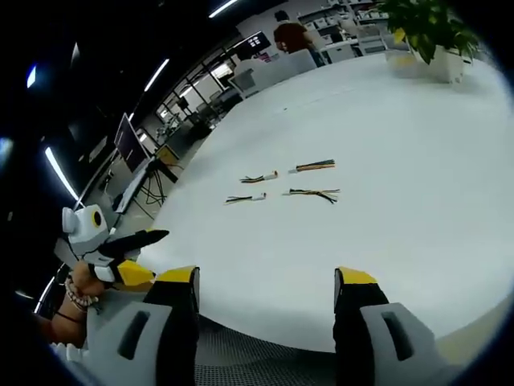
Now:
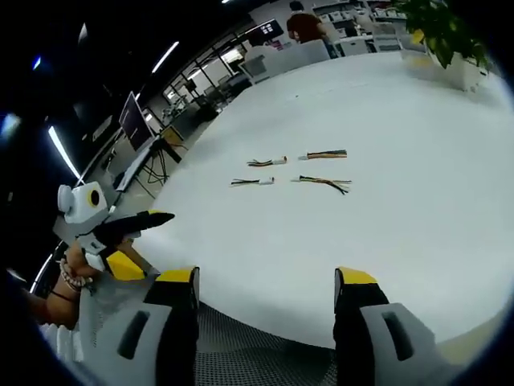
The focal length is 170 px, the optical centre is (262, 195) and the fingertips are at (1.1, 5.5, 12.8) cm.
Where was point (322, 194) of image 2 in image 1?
[313, 205]
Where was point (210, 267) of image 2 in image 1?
[209, 283]
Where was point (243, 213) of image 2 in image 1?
[238, 229]
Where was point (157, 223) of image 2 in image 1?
[154, 240]
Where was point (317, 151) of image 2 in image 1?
[305, 163]
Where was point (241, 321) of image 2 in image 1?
[243, 332]
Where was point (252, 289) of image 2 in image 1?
[251, 301]
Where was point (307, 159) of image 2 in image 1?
[297, 172]
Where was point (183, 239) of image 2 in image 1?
[182, 257]
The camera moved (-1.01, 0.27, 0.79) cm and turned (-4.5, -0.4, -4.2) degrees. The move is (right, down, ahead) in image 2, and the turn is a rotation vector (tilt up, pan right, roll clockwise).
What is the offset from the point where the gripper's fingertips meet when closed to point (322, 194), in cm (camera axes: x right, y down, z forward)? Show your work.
Same point in image 1: (313, 205)
Lens distortion: small
Corrected for the turn = (313, 205) rotated by (4.5, 0.4, 4.2) degrees = (314, 195)
Parallax in x = 314 - 322 = -8 px, too small to triangulate
Depth by eye ~ 22.0 cm
Right of the camera ~ 8.1 cm
Down from the camera ~ -0.2 cm
From the fingertips = (right, down, depth) - fingertips = (8.1, -0.2, 22.0) - (1.1, 5.5, 12.8) = (7.0, -5.7, 9.2) cm
Between the fingers? no
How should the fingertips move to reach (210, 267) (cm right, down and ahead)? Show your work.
Same point in image 1: (209, 283)
Lens distortion: too large to triangulate
Depth by eye ~ 23.4 cm
Right of the camera ~ -7.9 cm
Down from the camera ~ 11.0 cm
From the fingertips = (right, down, depth) - fingertips = (-7.9, 11.0, 23.4) - (1.1, 5.5, 12.8) = (-9.0, 5.5, 10.6) cm
Between the fingers? no
